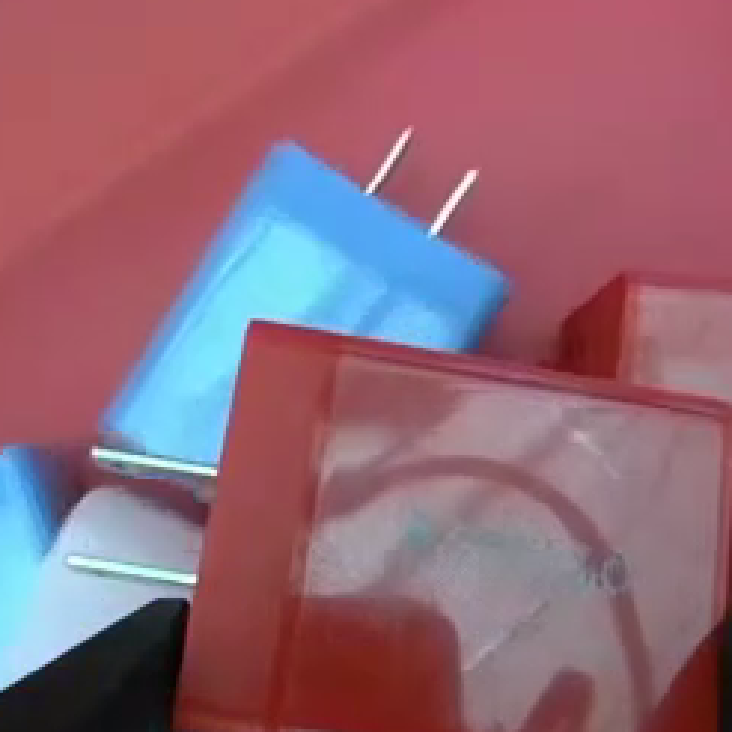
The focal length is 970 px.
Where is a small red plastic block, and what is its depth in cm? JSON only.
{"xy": [465, 569], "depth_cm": 9.9}
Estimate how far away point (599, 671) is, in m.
0.10
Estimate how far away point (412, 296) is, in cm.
15.4
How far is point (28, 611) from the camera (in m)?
0.13
